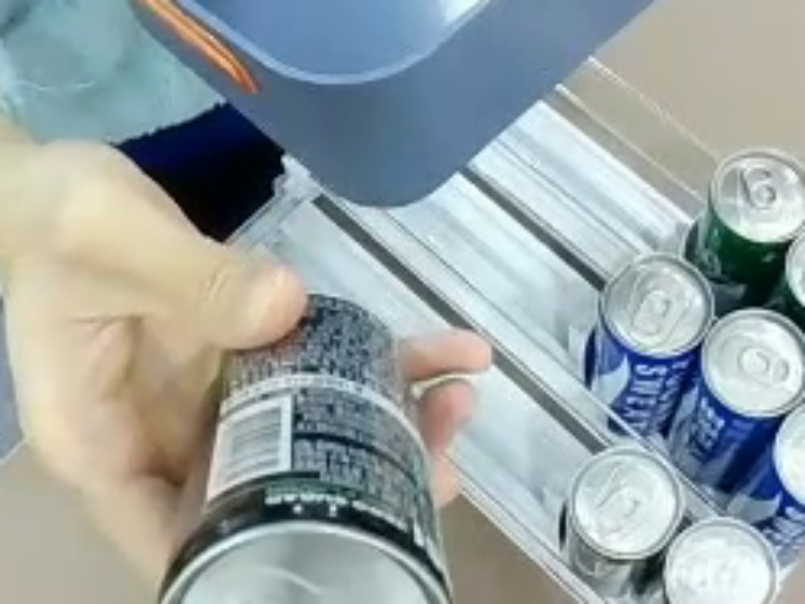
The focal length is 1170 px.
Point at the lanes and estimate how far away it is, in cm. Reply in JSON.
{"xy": [496, 269], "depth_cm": 68.0}
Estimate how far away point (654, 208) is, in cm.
67.4
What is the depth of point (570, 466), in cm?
63.2
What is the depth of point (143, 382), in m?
0.297
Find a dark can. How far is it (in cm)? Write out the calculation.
Pixel: (308, 583)
Edges: (172, 563), (435, 510)
Span in the image = √((435 − 172)² + (563 − 510)²) = 268 px
Actual span ≈ 4.8 cm
Depth = focal length × actual span / span in the image = 1170 × 4.8 / 268 = 21.0 cm
